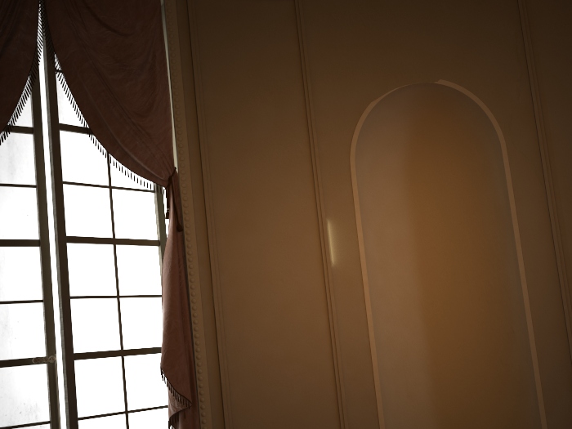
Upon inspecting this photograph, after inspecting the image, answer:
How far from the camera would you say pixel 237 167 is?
4.32m

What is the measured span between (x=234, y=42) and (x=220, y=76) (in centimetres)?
24

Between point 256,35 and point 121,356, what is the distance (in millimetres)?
2063

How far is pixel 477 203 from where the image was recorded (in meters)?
4.63

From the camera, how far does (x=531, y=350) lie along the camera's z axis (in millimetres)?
4075

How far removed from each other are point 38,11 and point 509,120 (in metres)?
2.73

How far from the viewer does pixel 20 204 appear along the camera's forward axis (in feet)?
13.1

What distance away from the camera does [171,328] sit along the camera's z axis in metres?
3.91

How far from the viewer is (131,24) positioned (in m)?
4.32

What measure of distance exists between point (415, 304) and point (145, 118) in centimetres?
202

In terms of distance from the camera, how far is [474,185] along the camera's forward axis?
4658mm

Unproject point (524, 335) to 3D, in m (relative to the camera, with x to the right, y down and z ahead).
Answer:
(1.42, 0.72, 4.19)

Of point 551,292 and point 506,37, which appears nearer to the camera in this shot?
point 551,292

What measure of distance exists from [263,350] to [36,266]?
1.29m

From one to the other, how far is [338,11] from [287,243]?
4.96ft

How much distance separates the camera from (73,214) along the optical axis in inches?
159

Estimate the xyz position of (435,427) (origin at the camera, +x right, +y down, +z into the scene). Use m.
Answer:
(0.95, 1.36, 4.50)

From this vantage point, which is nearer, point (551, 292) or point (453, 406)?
point (551, 292)

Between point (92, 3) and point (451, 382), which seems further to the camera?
point (451, 382)

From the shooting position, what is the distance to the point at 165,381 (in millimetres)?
3844

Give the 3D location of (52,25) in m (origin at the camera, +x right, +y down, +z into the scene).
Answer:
(-1.24, -1.01, 4.12)
